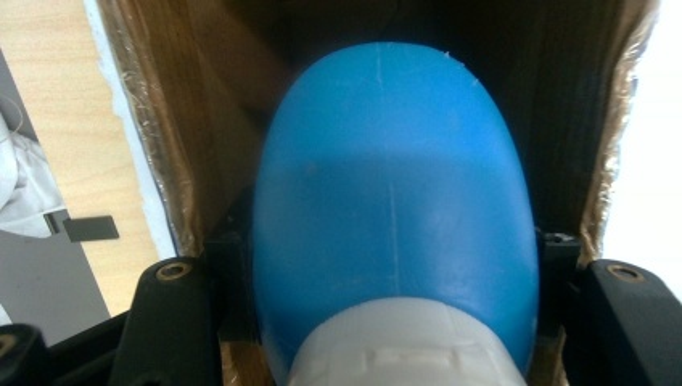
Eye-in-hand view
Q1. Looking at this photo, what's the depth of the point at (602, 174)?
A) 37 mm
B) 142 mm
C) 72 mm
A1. C)

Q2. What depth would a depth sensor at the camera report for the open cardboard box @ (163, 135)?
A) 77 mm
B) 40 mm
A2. A)

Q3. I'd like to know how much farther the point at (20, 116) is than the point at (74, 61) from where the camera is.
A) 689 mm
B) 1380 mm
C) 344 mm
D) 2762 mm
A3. A)

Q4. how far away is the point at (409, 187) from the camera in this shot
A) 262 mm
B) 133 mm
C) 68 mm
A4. C)

